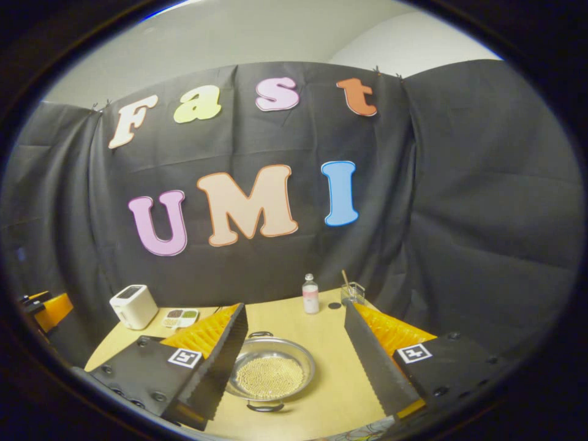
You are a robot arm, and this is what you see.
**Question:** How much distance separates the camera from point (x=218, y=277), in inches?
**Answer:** approximately 30.3 in

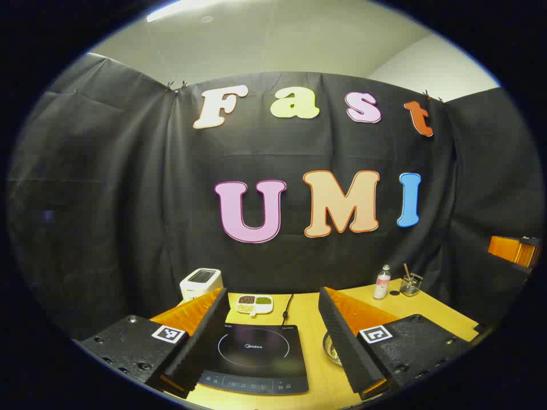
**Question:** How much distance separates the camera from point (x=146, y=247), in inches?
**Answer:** approximately 24.9 in

